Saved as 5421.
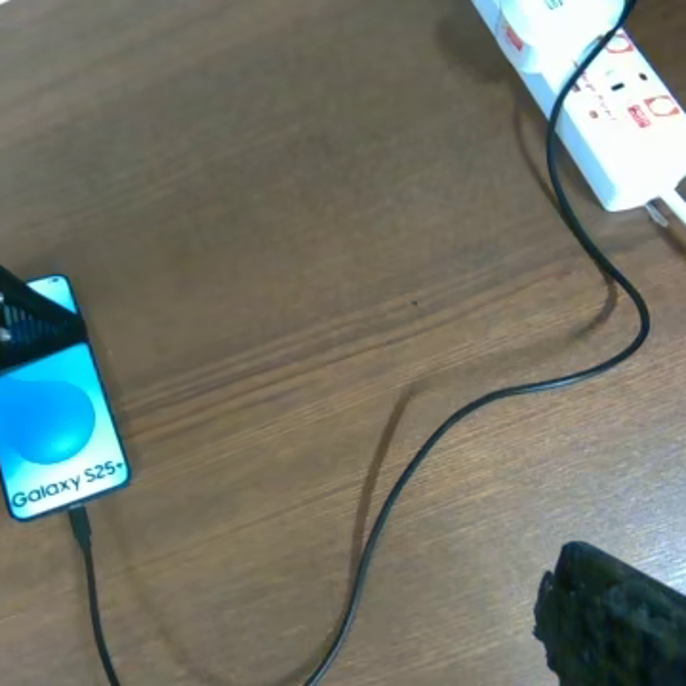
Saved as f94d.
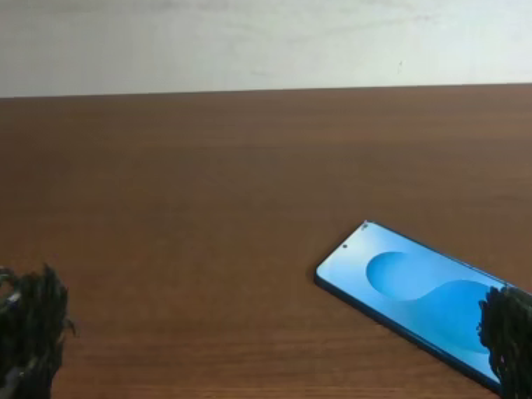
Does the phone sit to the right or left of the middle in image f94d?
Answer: Right.
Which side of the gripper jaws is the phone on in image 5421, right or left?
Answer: Left.
